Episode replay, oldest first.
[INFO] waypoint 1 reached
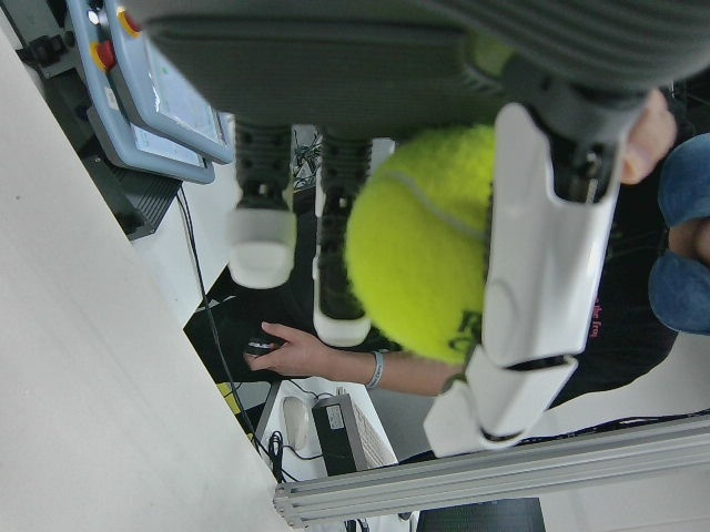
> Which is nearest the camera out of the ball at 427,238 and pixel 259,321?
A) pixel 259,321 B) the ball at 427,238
B) the ball at 427,238
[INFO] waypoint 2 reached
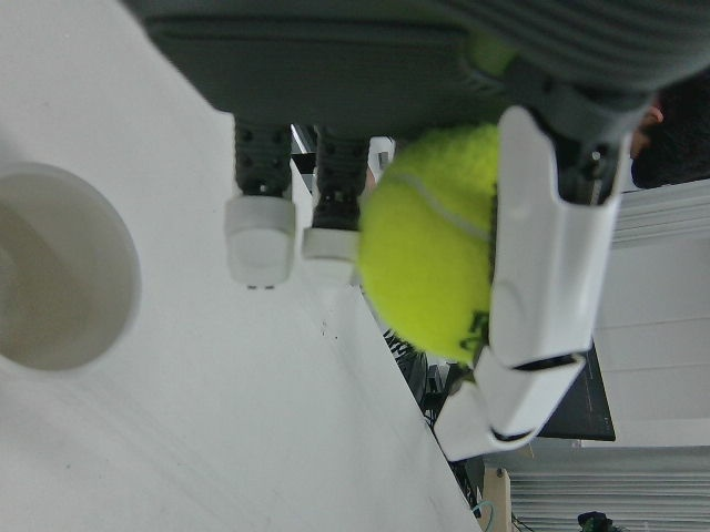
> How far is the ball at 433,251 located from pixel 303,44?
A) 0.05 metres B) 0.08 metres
A) 0.05 metres
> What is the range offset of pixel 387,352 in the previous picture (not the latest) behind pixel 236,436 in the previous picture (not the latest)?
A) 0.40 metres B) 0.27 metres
B) 0.27 metres
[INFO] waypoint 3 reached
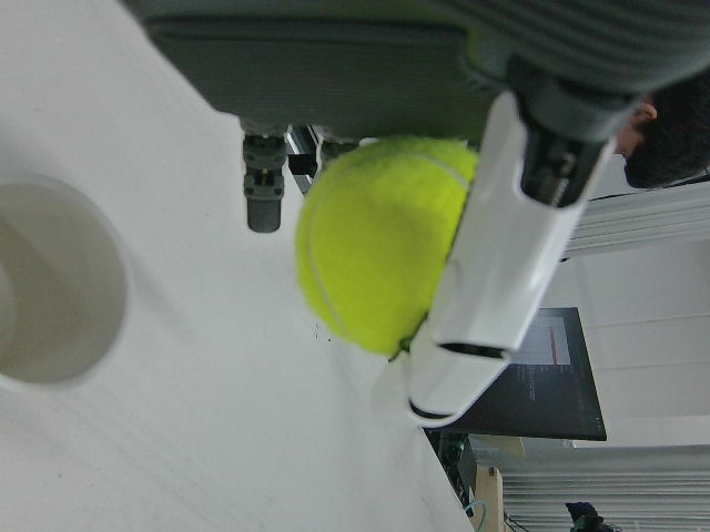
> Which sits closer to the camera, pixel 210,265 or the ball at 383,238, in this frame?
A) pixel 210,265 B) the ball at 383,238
B) the ball at 383,238
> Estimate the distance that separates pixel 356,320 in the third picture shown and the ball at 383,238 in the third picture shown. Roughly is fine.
0.03 metres.
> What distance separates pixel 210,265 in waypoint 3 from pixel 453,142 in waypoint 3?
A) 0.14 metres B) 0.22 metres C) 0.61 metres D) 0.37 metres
D) 0.37 metres
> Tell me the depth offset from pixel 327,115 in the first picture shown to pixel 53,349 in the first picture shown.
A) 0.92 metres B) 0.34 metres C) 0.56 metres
B) 0.34 metres
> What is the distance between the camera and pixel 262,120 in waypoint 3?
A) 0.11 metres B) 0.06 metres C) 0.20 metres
A) 0.11 metres
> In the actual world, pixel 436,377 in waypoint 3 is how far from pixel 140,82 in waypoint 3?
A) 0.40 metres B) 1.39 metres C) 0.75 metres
A) 0.40 metres
